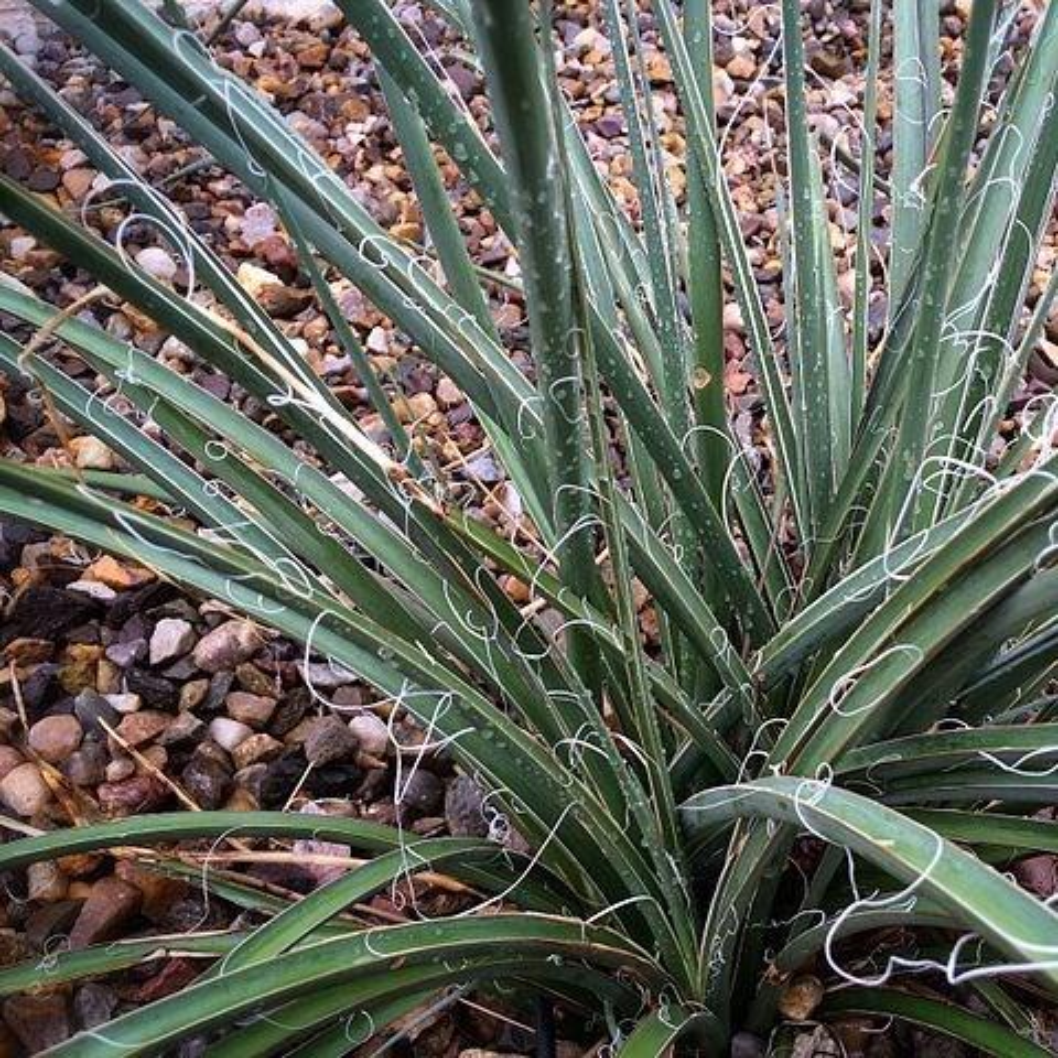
Give me the longest visible dimension of the gray stone at pixel (225, 646). Report lengths in cm.
2.5 cm.
The gray stone at pixel (225, 646) width? Report lengths in cm.
1.6 cm.
how far the pebble at pixel (104, 913) from the gray stone at pixel (225, 646)
a: 19.1 cm
b: 11.3 cm
b: 11.3 cm
